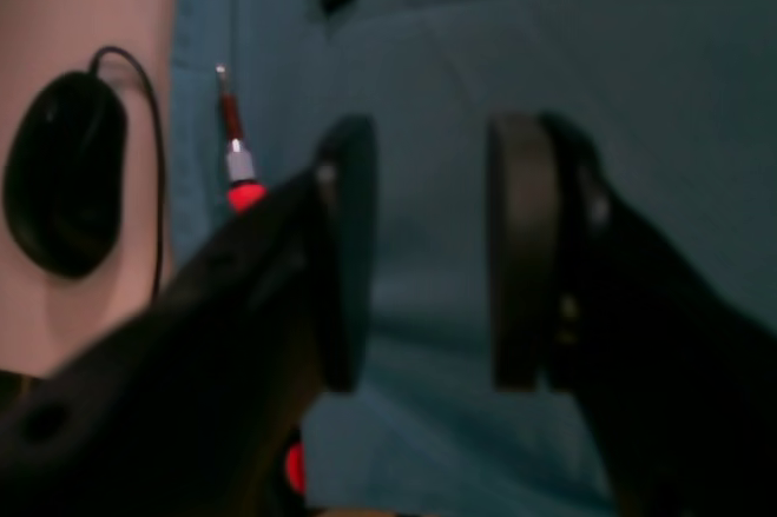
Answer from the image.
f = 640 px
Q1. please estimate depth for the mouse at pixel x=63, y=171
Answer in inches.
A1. That's 12.3 inches.

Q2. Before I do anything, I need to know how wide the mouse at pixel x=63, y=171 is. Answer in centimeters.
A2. Looks like 5.7 centimeters.

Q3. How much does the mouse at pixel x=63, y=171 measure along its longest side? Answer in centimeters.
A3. I'd guess 10.3 centimeters.

